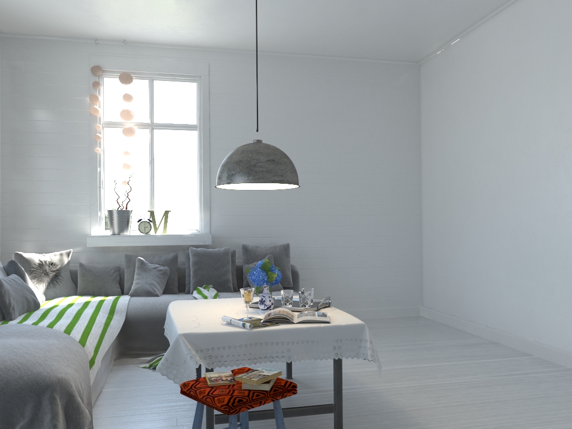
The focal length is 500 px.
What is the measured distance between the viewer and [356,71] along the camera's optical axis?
7.02 m

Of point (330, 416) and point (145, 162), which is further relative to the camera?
point (145, 162)

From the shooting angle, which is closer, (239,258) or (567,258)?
(567,258)

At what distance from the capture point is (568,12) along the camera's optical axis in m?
4.51

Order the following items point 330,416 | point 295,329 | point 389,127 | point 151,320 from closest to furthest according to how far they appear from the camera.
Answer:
point 295,329
point 330,416
point 151,320
point 389,127

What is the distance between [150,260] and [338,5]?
11.8ft

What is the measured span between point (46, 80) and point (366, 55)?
13.7 feet

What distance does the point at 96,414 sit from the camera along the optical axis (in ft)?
11.4

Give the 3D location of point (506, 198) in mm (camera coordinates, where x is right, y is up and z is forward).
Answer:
(2387, 270, 5366)

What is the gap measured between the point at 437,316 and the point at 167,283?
142 inches

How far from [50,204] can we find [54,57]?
1830 mm

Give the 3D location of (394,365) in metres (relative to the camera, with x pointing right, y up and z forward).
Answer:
(1.01, -1.33, 4.65)

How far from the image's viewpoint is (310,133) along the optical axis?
6.87 m

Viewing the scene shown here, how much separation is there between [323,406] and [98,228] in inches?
169

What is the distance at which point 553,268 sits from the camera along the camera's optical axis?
15.5ft

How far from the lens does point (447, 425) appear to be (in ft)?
10.6

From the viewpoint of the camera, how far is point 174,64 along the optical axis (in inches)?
254

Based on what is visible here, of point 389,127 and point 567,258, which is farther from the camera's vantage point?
point 389,127

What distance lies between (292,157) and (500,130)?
8.68 feet

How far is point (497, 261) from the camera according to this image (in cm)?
552

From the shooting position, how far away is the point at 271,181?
3.22 m

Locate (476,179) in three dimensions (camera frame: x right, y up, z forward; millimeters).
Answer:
(2266, 528, 5885)

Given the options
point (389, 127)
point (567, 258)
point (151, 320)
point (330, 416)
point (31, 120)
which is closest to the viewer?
point (330, 416)
